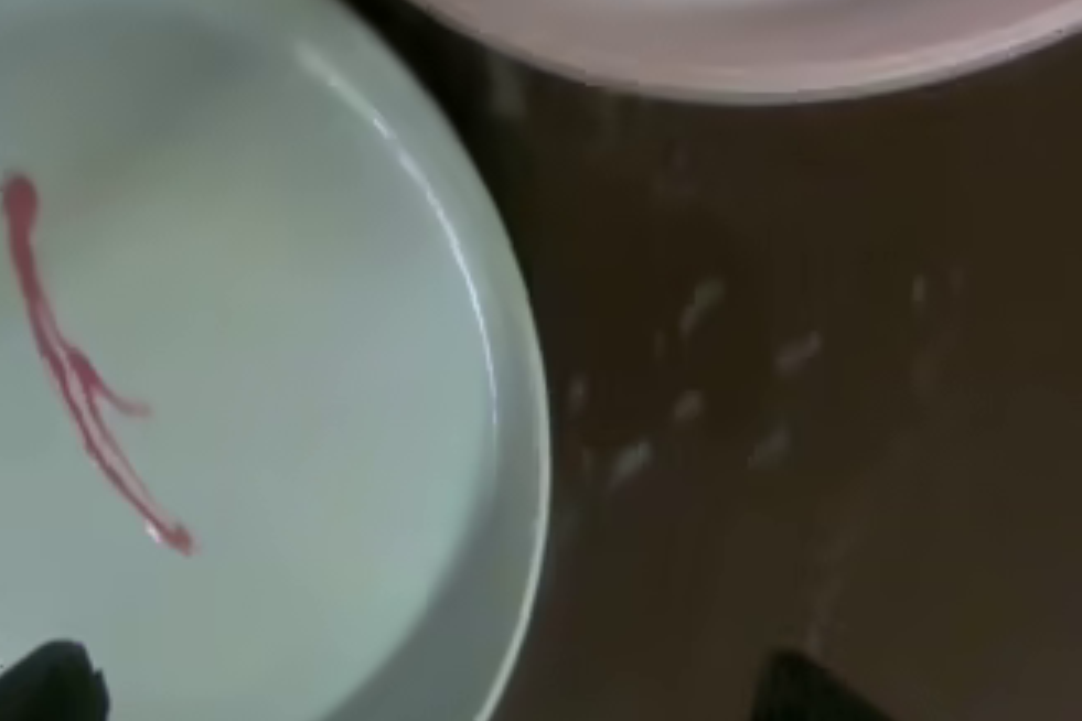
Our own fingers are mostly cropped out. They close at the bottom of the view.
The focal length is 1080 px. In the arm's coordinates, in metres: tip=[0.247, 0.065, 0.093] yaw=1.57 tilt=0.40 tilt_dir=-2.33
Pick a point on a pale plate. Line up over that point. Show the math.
Pale plate: pixel (71, 44)
Spot straight below the gripper: (589, 420)
Gap right in the image ~ -0.097 m
Gap up in the image ~ 0.066 m
Image right, in the arm's axes = (cos(yaw), sin(yaw)) = (cos(1.57), sin(1.57)) = (0.001, 1.000)
Image up, in the arm's axes = (-sin(yaw), cos(yaw)) = (-1.000, 0.001)
Move = gap right * image right + gap up * image up = -0.097 * (0.001, 1.000) + 0.066 * (-1.000, 0.001) = (-0.066, -0.097) m
Target = tip + move = (0.247, 0.065) + (-0.066, -0.097) = (0.181, -0.032) m
Length of the move = sqrt((-0.066)**2 + (-0.097)**2) = 0.117 m
Lined up before moving (within 0.02 m)? 0.117 >= 0.02, so no
